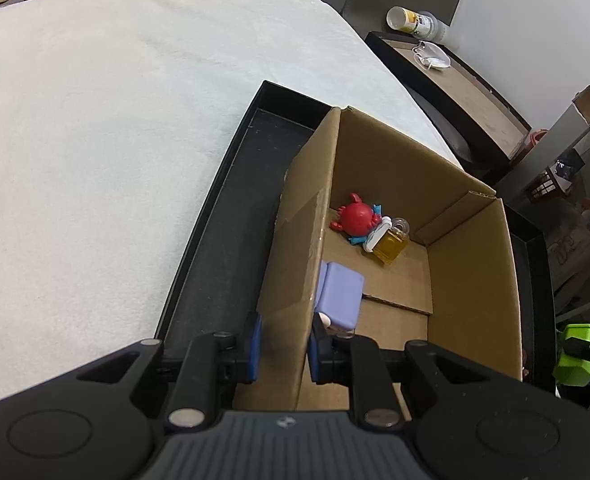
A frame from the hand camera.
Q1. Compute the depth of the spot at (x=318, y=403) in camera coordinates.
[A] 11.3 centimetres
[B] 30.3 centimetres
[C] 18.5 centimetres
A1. C

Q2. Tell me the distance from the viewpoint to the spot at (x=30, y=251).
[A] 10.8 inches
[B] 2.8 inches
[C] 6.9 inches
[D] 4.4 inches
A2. C

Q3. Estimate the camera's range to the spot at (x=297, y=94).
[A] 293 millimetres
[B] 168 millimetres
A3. A

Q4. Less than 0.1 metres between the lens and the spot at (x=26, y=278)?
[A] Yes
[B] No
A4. B

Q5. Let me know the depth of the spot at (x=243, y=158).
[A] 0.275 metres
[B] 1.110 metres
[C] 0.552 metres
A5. A

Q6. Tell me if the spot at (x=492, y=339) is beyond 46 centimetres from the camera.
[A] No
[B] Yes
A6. A

